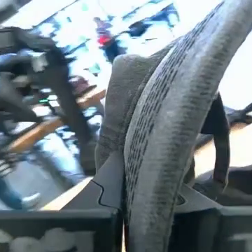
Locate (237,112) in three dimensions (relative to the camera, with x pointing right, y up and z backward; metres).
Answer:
(0.307, 0.036, -0.648)

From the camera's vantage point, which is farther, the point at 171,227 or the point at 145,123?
the point at 145,123

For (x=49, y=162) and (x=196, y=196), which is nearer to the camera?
(x=196, y=196)

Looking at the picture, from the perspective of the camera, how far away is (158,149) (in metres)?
0.063

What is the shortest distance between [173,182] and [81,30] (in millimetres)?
4524

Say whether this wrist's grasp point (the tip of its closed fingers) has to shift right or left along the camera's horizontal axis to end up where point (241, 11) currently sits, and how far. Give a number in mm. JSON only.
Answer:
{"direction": "right", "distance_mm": 27}

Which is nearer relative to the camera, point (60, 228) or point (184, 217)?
point (60, 228)

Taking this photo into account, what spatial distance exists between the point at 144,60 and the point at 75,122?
16.09 inches

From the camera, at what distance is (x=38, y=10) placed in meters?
3.923

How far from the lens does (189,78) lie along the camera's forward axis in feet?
0.208

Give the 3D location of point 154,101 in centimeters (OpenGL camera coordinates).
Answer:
(1.0, 0.8, -7.8)

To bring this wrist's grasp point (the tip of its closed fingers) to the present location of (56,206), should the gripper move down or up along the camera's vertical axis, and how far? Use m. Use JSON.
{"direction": "down", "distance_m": 0.233}

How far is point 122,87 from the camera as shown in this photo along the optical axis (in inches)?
5.27

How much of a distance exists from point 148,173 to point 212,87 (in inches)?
1.14

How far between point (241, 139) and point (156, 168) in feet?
1.925

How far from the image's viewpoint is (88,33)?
4.168 meters

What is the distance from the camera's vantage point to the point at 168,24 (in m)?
4.401

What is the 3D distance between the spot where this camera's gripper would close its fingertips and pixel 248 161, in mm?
491

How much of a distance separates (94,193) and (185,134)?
0.031m

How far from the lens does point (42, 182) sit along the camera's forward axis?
6.978ft

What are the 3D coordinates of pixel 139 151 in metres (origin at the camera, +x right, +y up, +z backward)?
(0.004, -0.008, -0.076)

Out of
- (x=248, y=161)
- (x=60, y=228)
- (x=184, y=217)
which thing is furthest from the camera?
(x=248, y=161)

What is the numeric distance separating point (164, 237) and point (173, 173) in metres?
0.017

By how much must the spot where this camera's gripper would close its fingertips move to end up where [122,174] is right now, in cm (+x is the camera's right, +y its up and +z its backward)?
(-0.4, 0.1, 2.9)

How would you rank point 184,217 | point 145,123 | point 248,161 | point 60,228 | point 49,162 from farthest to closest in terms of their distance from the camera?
point 49,162, point 248,161, point 145,123, point 184,217, point 60,228

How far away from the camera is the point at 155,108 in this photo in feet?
0.246

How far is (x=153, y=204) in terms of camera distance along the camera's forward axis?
0.062 m
